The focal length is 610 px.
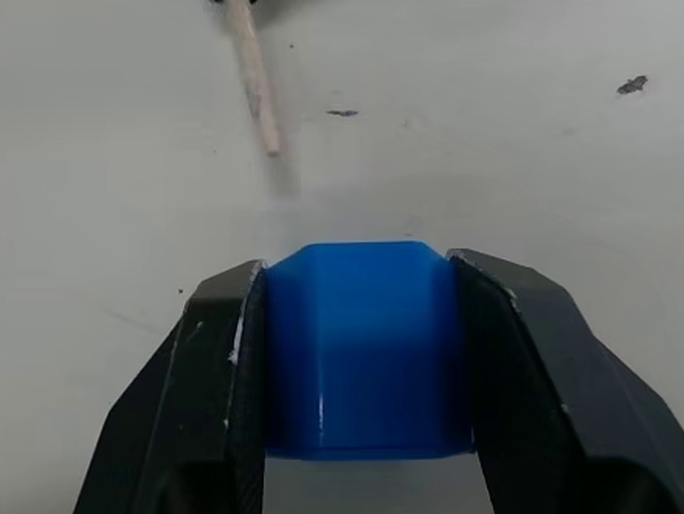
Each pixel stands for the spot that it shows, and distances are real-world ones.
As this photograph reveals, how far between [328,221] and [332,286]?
0.108ft

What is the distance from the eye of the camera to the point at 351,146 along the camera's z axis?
0.123 meters

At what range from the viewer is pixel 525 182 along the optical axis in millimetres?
123

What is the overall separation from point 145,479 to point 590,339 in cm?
4.9

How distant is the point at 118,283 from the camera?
0.111 m

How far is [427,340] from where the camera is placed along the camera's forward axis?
84 millimetres

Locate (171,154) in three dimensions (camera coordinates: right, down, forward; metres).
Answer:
(-0.034, -0.021, 0.120)

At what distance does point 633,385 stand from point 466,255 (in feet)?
0.110

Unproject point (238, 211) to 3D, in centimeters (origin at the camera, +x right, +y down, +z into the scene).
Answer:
(-2.0, -0.9, 11.7)

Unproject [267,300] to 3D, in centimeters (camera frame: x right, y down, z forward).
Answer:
(-1.1, 0.6, 9.1)

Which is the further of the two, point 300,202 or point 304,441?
point 300,202

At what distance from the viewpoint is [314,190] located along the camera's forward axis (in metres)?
0.119

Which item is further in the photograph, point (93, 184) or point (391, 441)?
point (93, 184)

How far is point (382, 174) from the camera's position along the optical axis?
0.398 ft

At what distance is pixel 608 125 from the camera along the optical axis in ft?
0.421

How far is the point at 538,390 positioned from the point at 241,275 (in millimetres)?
43

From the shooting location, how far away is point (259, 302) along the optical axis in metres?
0.086

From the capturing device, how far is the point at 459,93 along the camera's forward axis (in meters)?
0.128

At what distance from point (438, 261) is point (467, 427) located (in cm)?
2.4

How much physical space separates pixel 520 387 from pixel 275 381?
34 mm

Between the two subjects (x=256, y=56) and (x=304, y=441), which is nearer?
(x=304, y=441)
